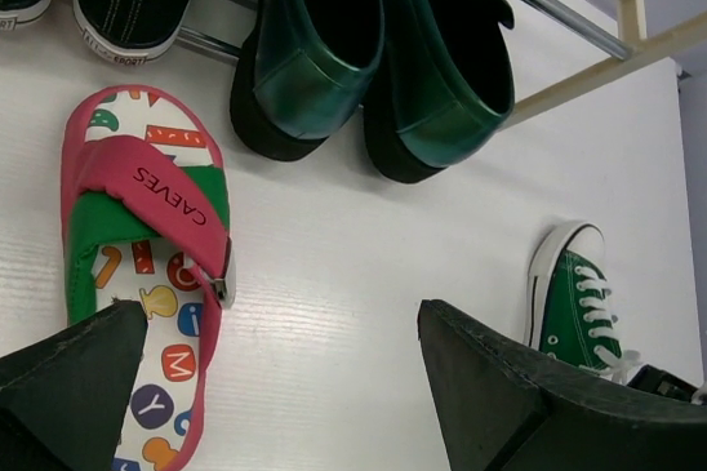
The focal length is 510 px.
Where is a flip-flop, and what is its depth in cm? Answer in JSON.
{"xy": [125, 151], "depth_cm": 27.4}
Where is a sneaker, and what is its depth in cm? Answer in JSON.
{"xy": [570, 319], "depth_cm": 48.3}
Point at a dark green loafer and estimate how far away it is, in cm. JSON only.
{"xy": [310, 60], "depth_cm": 28.9}
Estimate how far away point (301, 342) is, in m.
0.394
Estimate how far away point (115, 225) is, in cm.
26.4
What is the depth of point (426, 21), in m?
0.364
